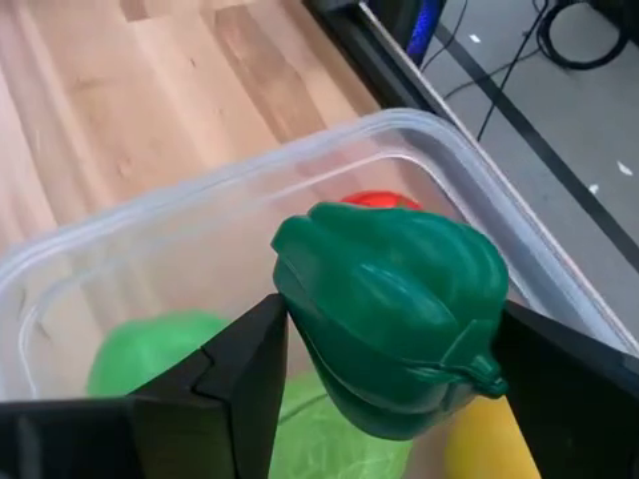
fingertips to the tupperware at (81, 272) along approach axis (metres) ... 0.026
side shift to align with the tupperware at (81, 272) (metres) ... left 0.093
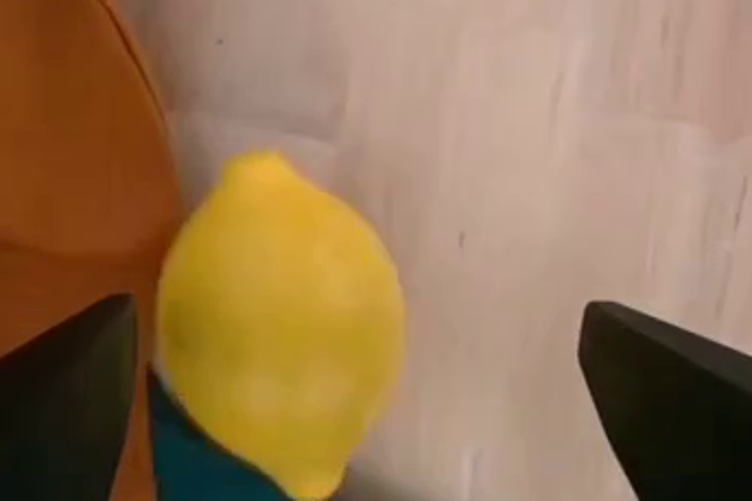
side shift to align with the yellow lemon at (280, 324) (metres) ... left 0.012
